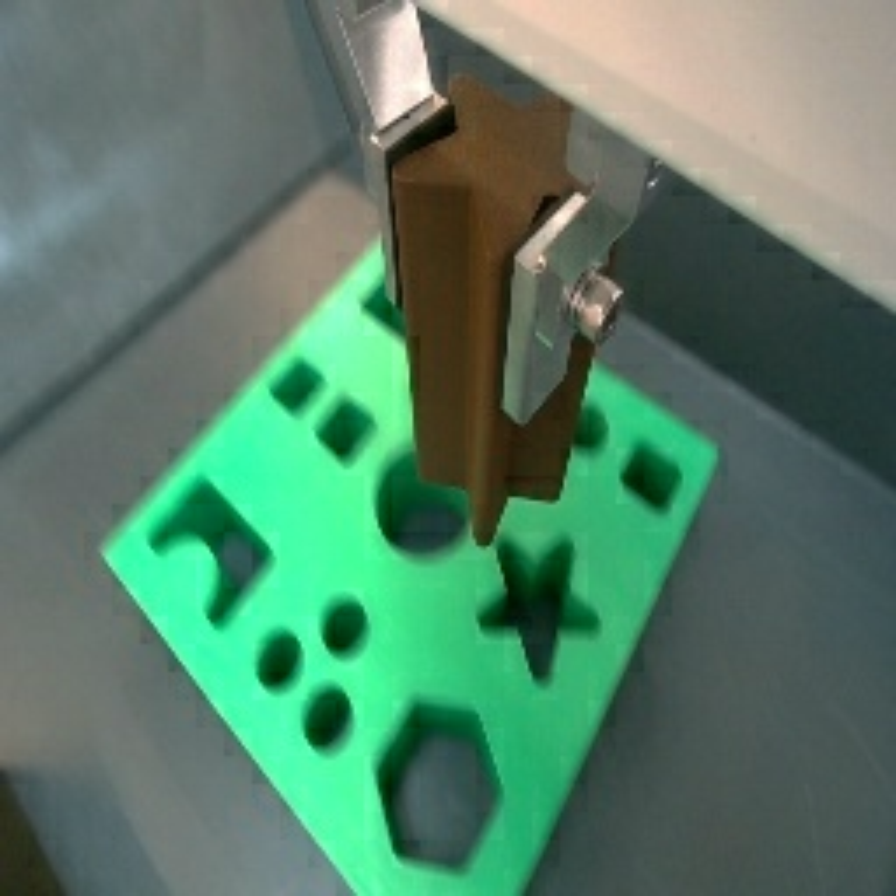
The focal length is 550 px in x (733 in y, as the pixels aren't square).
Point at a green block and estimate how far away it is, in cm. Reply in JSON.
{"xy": [341, 610], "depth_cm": 26.5}
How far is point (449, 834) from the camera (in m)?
0.258
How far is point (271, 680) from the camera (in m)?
0.263
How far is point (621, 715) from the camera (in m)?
0.278
